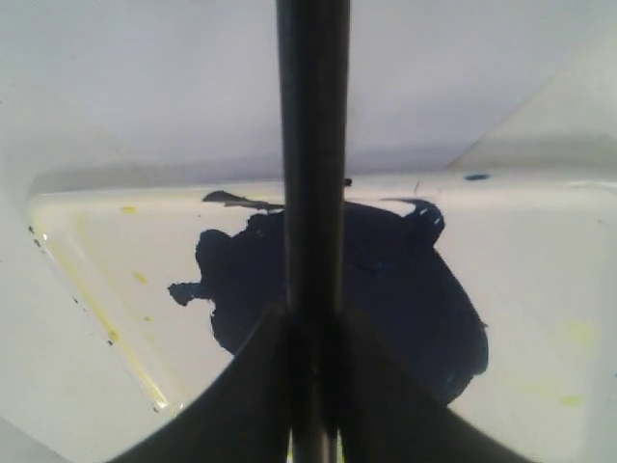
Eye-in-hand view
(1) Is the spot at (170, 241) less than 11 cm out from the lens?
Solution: no
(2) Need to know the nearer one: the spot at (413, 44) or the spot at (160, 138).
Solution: the spot at (413, 44)
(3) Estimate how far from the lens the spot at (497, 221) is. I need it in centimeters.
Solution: 15.5 cm
